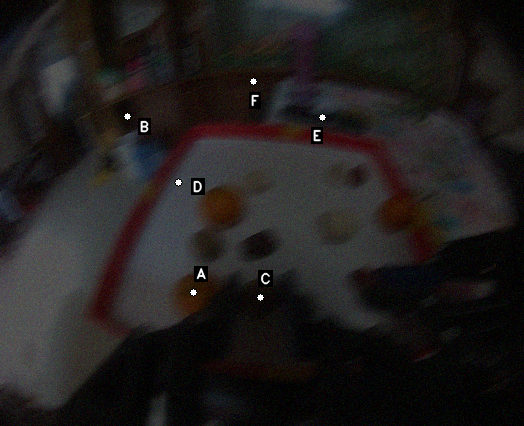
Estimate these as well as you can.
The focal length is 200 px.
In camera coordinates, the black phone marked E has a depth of 33 cm.
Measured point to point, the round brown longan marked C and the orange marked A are 4 cm apart.
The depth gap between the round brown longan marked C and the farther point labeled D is 10 cm.
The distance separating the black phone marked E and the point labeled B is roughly 200 cm.
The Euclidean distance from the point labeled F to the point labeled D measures 128 cm.
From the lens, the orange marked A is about 11 cm away.
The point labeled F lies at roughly 110 cm from the camera.
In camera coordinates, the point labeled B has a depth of 144 cm.
